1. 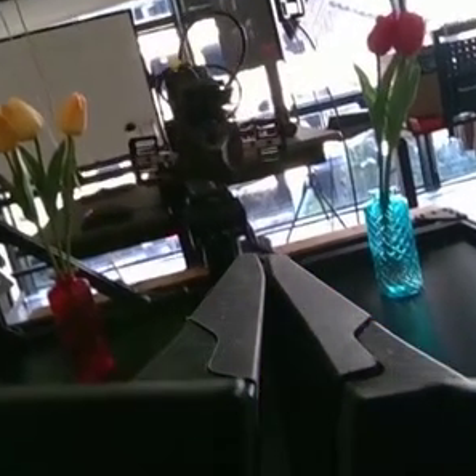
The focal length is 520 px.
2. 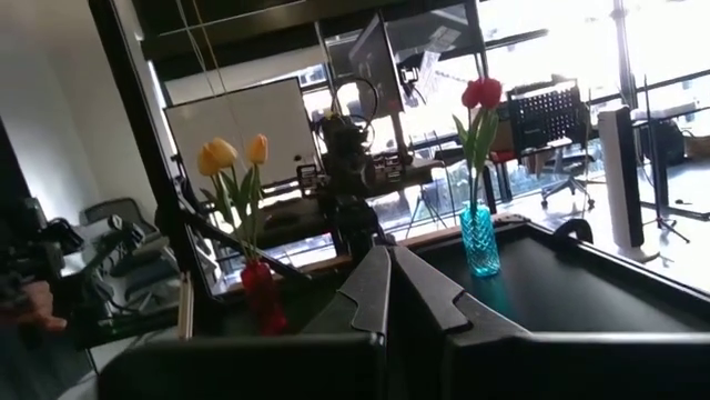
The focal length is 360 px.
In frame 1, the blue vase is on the right.
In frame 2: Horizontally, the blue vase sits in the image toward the right.
